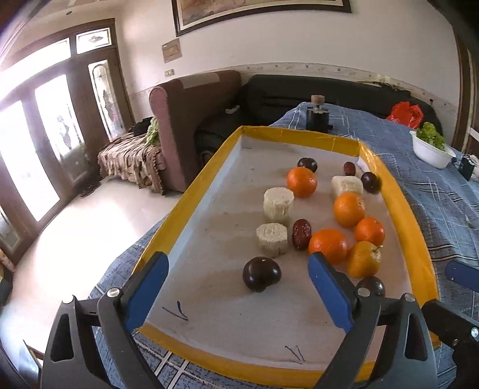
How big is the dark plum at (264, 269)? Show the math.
Real size: about 2.8 cm
Endpoints: (244, 282), (277, 263)
Apparent size = sqrt((277 - 244)^2 + (282 - 263)^2) = 38 px
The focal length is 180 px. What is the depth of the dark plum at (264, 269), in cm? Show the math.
Depth = focal length * real size / apparent size = 180 * 2.8 / 38 = 13.3 cm
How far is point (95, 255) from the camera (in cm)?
107.0
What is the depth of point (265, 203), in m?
0.172
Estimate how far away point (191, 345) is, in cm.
9.9
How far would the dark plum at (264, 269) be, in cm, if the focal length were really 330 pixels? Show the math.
Depth = focal length * real size / apparent size = 330 * 2.8 / 38 = 24.3 cm
